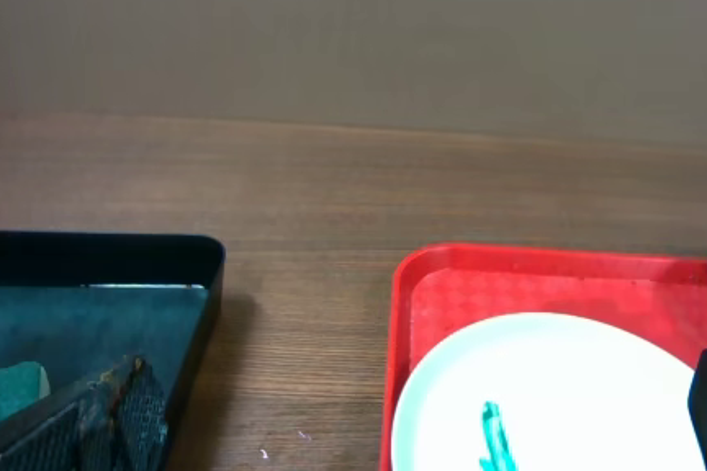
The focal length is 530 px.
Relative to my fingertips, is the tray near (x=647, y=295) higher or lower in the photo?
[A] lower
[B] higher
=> B
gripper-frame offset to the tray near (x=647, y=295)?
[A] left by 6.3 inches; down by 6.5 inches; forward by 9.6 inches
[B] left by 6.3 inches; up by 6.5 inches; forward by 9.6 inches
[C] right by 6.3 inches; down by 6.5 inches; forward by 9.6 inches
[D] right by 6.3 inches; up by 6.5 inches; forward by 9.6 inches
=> C
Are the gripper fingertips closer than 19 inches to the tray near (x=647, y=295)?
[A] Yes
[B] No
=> A
